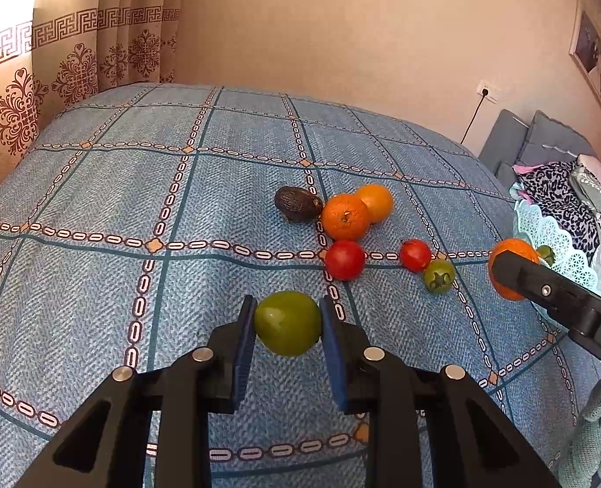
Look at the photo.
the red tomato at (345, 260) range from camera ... 17.9 centimeters
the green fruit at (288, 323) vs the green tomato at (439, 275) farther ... the green tomato
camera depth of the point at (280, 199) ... 20.2 centimeters
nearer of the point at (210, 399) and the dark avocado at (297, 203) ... the point at (210, 399)
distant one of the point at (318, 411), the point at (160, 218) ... the point at (160, 218)
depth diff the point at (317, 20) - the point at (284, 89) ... -21.4 centimeters
